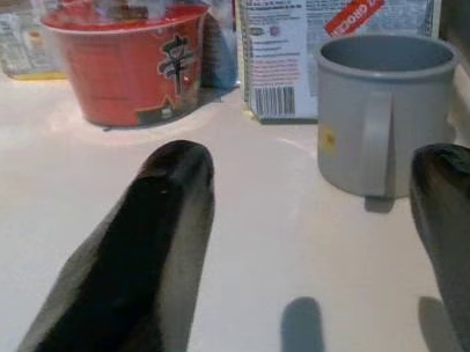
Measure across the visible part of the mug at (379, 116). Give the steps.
True span ~ 7.1 cm
Edge pixels: (318, 116), (446, 116)
Span in the image = 446 - 318 = 128 px
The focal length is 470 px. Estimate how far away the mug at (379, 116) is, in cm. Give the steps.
Depth = focal length * true span / span in the image = 470 * 7.1 / 128 = 26.1 cm
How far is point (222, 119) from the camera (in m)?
0.38
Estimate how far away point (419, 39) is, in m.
0.30
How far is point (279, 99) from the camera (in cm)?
35.4
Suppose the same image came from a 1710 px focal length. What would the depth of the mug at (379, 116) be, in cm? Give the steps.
Depth = focal length * true span / span in the image = 1710 * 7.1 / 128 = 94.9 cm
